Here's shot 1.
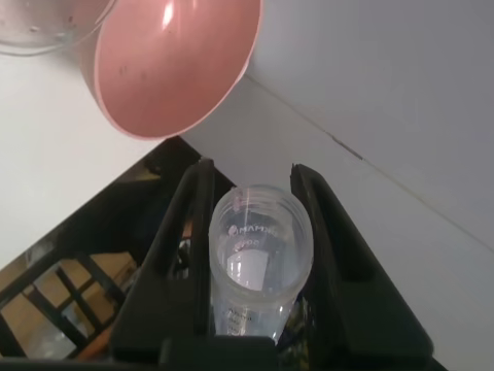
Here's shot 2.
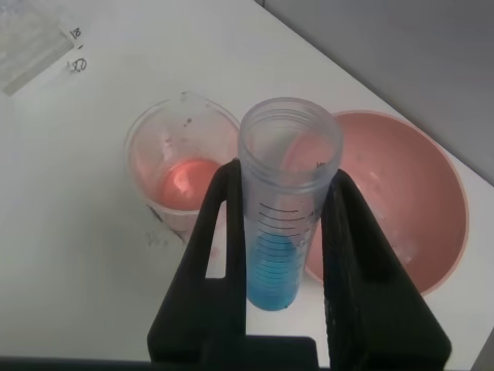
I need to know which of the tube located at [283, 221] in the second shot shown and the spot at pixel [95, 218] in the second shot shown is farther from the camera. the spot at pixel [95, 218] in the second shot shown
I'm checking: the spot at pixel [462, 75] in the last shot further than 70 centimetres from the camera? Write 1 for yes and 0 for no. 0
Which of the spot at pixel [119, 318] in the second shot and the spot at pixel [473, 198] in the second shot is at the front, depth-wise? the spot at pixel [119, 318] in the second shot
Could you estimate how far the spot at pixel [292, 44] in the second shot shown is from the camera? 37.3 centimetres
